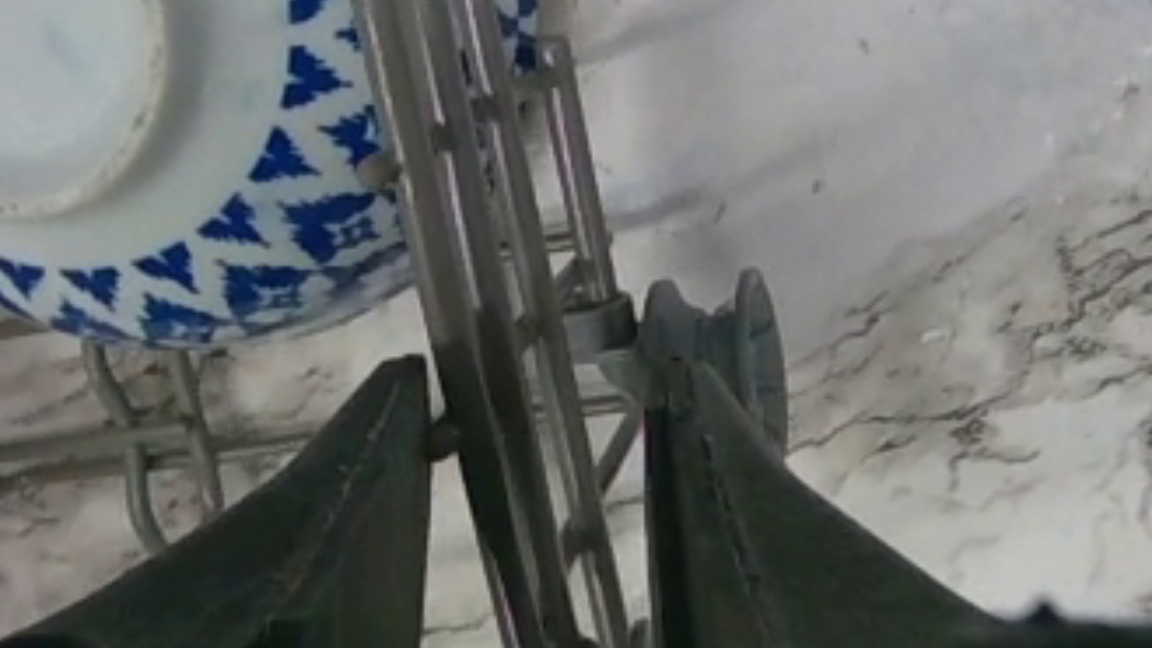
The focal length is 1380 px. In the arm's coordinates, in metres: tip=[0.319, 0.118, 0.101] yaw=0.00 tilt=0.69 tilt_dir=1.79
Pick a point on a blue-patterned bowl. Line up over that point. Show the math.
Blue-patterned bowl: pixel (82, 26)
Where the gripper would land: (562, 400)
Offset right in the image ≈ -0.066 m
Offset up in the image ≈ 0.039 m
Image right, in the arm's axes = (cos(yaw), sin(yaw)) = (cos(0.00), sin(0.00)) = (1.000, 0.000)
Image up, in the arm's axes = (-sin(yaw), cos(yaw)) = (0.000, 1.000)
Move = offset right * image right + offset up * image up = -0.066 * (1.000, 0.000) + 0.039 * (0.000, 1.000) = (-0.066, 0.039) m
New position = tip + move = (0.319, 0.118) + (-0.066, 0.039) = (0.253, 0.157) m
Length of the move = sqrt((-0.066)^2 + 0.039^2) = 0.077 m
Lined up already (within 0.02 m)? 0.077 >= 0.02, so no
